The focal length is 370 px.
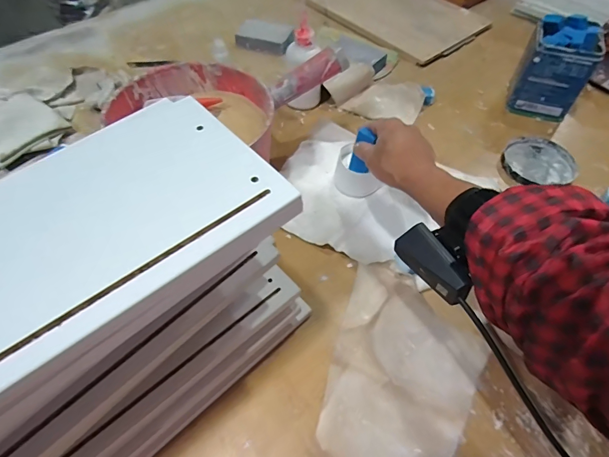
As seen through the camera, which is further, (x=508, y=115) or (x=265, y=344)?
(x=508, y=115)

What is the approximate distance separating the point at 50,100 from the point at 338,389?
61.7 cm

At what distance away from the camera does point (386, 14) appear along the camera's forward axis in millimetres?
788

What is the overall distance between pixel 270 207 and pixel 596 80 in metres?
0.721

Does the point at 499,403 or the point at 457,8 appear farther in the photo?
the point at 457,8

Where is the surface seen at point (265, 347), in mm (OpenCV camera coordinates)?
(-39, 119, 376)

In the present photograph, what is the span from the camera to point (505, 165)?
1.784ft

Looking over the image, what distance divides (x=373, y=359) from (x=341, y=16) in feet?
2.351

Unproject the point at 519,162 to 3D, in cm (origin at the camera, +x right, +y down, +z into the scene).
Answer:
(31.5, -9.7, 55.1)

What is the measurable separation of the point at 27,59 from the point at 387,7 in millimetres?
723

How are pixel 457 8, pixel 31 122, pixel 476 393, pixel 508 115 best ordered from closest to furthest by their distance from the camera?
pixel 476 393 < pixel 31 122 < pixel 508 115 < pixel 457 8

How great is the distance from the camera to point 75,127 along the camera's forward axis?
23.52 inches

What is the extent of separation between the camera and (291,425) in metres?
0.353

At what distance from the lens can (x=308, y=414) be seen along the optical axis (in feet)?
1.176

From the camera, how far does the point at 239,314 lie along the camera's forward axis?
0.353 meters

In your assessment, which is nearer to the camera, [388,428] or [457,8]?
[388,428]

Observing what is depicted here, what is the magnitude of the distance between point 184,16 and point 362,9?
15.19 inches

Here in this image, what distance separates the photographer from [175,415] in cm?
34.2

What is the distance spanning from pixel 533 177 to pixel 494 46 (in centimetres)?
36.6

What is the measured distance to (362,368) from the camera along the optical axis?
375mm

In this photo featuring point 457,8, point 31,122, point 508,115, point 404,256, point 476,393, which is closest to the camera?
point 404,256

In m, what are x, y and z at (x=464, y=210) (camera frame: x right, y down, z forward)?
(0.130, -0.015, 0.304)

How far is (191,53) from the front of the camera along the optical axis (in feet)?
2.404
